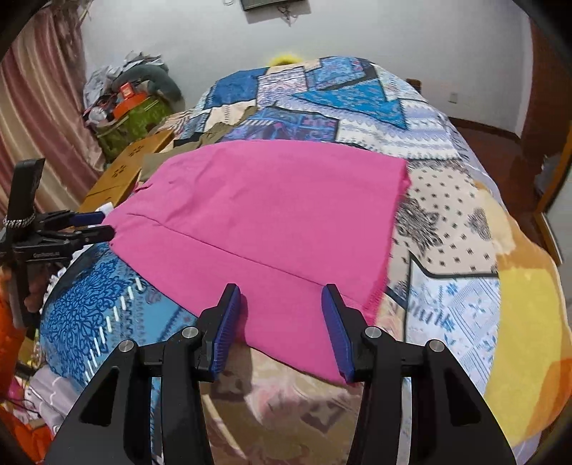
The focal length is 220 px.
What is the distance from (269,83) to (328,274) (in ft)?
2.484

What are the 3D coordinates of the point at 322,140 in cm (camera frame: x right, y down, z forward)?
(7.1, -16.1, 33.8)

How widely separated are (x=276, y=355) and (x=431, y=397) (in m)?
0.077

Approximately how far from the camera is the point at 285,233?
16.4 cm

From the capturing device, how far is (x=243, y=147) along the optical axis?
0.249 m

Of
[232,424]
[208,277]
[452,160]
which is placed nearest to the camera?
[232,424]

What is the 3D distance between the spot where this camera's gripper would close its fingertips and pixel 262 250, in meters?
0.039

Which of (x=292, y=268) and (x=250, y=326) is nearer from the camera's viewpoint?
(x=250, y=326)

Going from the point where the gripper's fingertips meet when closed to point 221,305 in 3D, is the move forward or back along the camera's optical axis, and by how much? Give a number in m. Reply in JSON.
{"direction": "back", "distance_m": 0.032}

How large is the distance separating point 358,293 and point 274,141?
0.709ft

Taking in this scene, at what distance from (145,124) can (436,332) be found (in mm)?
1809

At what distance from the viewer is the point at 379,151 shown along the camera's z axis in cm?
31.9

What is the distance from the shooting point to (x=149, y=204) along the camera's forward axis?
21.0 centimetres

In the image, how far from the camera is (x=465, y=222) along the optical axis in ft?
0.631

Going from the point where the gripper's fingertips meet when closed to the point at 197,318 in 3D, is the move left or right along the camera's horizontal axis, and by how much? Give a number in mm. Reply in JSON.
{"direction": "left", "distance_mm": 49}

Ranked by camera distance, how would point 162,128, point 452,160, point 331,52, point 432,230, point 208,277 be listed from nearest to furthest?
point 208,277 < point 432,230 < point 452,160 < point 162,128 < point 331,52

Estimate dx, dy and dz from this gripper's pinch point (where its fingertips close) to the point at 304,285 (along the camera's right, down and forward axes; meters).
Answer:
(0.014, -0.007, 0.003)

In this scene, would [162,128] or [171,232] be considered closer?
[171,232]

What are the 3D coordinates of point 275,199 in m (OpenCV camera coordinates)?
(-0.003, -0.032, 0.191)

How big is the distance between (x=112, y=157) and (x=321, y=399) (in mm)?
2096

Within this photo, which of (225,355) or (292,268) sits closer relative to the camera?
(225,355)

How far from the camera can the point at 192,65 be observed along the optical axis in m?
1.201

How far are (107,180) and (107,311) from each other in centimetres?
82.8

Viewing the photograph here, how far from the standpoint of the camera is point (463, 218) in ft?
0.645

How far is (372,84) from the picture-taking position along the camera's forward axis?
46.3cm

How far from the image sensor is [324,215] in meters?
0.178

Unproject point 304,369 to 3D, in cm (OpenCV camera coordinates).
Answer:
(1.2, 6.6, 9.6)
